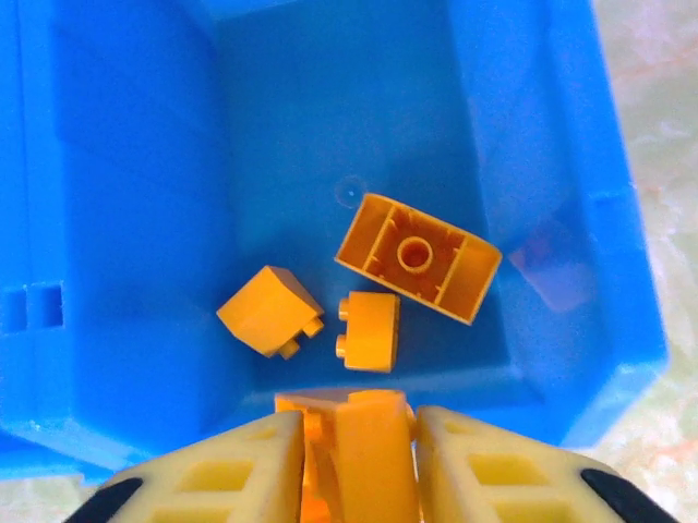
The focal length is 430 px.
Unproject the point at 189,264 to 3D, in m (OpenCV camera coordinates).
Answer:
(-0.066, 0.001, 0.173)

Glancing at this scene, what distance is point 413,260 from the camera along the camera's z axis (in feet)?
0.561

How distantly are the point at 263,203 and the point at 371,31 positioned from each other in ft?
0.348

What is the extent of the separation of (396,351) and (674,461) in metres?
0.129

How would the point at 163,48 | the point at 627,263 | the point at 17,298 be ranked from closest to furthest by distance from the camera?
the point at 627,263 → the point at 17,298 → the point at 163,48

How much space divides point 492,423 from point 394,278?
0.063 meters

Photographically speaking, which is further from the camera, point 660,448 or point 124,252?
point 660,448

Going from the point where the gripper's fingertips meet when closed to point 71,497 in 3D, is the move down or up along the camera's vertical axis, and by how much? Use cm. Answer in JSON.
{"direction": "down", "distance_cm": 9.2}

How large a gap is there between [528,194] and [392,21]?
139 mm

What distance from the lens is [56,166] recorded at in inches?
4.60

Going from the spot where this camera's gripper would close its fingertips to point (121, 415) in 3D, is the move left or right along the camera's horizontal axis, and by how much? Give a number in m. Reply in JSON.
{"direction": "left", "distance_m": 0.070}

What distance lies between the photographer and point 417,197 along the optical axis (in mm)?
208

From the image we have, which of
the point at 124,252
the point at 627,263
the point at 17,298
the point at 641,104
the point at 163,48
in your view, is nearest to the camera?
the point at 627,263

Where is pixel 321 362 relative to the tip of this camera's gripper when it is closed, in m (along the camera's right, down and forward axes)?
(-0.017, 0.013, 0.116)

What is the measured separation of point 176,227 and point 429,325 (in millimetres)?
120

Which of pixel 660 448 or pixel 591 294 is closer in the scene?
pixel 591 294

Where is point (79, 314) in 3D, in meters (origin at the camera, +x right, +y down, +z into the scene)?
(-0.075, 0.014, 0.116)

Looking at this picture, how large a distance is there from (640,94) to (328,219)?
0.524ft

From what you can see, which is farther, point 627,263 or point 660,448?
point 660,448

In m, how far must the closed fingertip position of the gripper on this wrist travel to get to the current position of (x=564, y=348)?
0.066

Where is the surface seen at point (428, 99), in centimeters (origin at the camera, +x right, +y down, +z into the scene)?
(3.8, -8.1, 21.1)

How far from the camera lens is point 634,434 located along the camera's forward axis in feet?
0.612

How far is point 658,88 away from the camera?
0.647ft

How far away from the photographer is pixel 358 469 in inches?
2.98

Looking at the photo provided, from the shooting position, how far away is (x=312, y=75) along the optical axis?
22.3 centimetres

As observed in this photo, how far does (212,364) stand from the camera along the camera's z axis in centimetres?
17.8

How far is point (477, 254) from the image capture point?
0.553 ft
